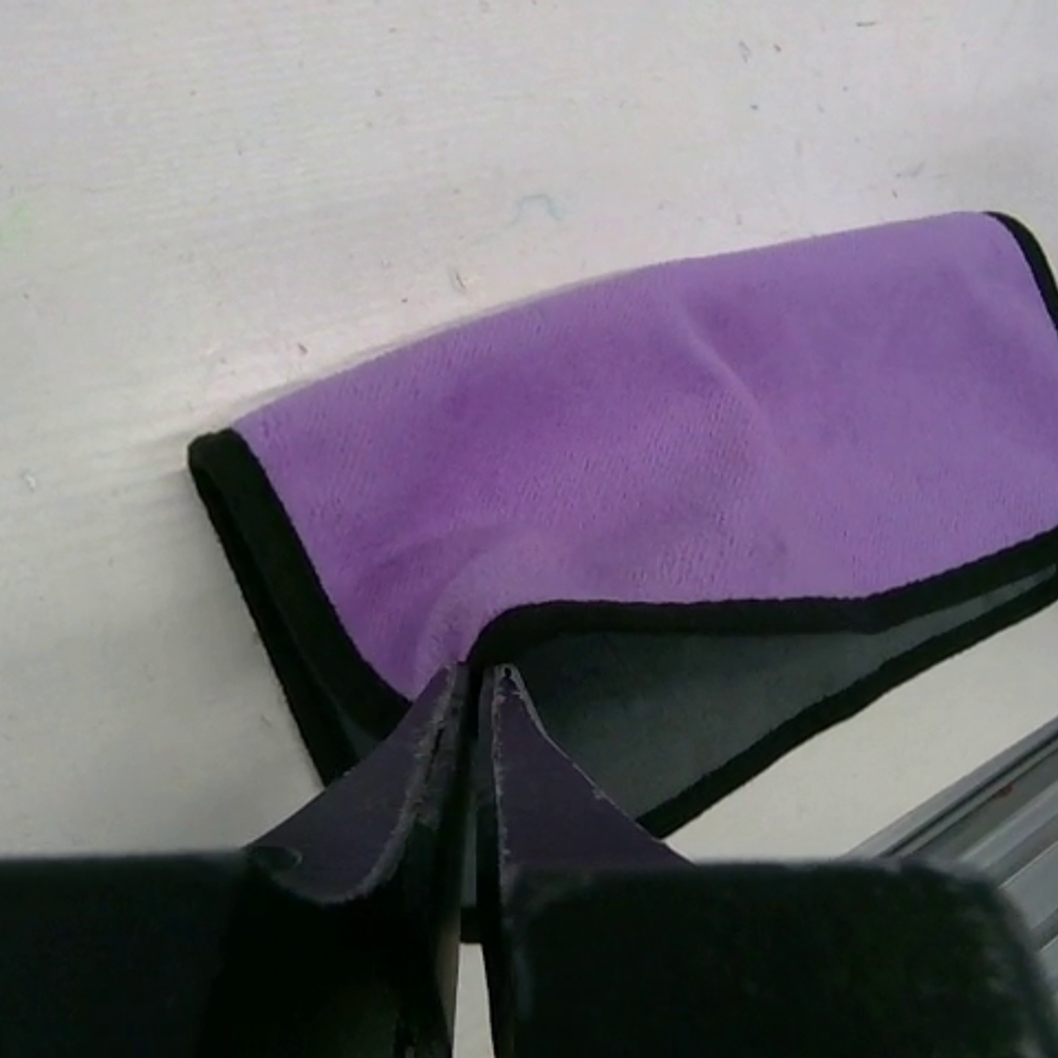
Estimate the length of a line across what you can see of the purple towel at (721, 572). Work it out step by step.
Real size ≈ 15.5 cm
Edge pixels: (599, 282), (793, 741)
Size in pixels = √((793 - 599)² + (741 - 282)²) = 498 px
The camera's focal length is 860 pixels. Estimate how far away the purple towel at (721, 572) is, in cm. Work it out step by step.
Distance = focal length · real size / size in pixels = 860 · 15.5 / 498 = 26.8 cm
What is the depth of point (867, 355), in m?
0.275
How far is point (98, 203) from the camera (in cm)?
21.0
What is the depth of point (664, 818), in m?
0.250
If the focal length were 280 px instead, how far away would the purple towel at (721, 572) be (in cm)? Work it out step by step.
Distance = focal length · real size / size in pixels = 280 · 15.5 / 498 = 8.7 cm
